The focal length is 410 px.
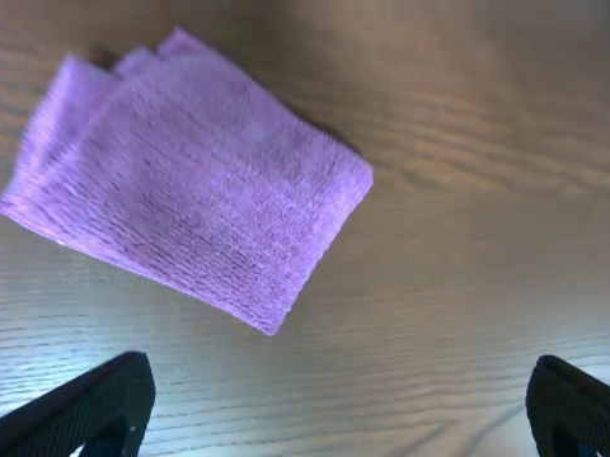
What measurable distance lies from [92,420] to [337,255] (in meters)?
0.214

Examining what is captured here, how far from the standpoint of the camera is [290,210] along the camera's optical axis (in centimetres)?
23.0

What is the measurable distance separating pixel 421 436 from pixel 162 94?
288 mm

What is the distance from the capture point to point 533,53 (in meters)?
0.344

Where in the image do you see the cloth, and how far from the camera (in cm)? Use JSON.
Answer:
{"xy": [186, 178], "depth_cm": 20.9}

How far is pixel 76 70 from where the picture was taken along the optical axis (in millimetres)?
192

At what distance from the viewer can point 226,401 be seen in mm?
256

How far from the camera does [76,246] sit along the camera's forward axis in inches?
7.89

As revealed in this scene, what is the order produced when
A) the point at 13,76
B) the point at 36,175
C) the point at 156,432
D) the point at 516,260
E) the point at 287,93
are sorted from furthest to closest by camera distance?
the point at 516,260 → the point at 287,93 → the point at 156,432 → the point at 13,76 → the point at 36,175

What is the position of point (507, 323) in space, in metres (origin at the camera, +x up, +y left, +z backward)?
(-0.079, -0.169, -0.331)

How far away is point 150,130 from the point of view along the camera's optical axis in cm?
20.3

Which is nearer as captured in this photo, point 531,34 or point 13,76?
point 13,76

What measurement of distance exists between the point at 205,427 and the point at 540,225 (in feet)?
1.007

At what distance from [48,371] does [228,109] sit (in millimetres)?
168

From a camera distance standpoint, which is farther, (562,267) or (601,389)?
(562,267)

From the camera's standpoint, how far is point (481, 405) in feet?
1.055

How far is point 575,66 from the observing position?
0.362m

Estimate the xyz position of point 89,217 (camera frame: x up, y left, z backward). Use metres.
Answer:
(0.005, 0.098, -0.196)
